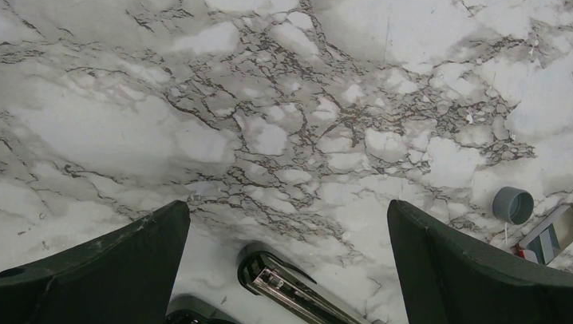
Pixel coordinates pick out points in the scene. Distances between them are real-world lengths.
distance between the point at 207,310 and the point at 480,41 = 29.3 centimetres
the point at 480,41 vs the point at 296,53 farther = the point at 480,41
the point at 281,244 or the point at 519,275 farther away = the point at 281,244
